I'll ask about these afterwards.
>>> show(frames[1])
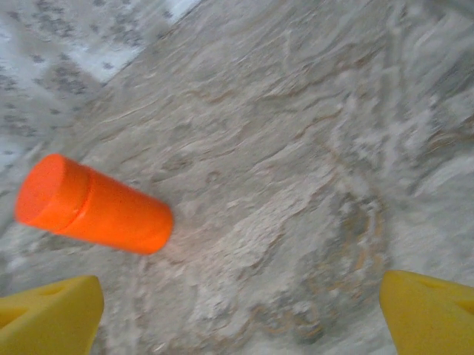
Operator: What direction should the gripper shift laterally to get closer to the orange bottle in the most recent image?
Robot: left
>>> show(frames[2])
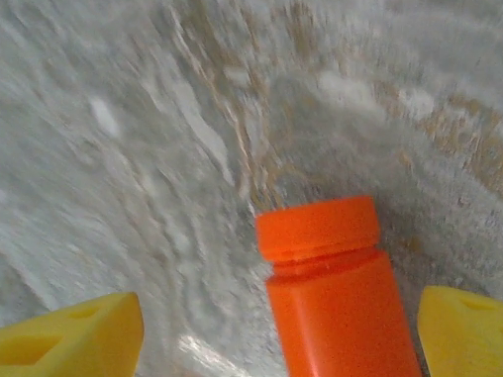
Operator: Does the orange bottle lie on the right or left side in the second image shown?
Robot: right
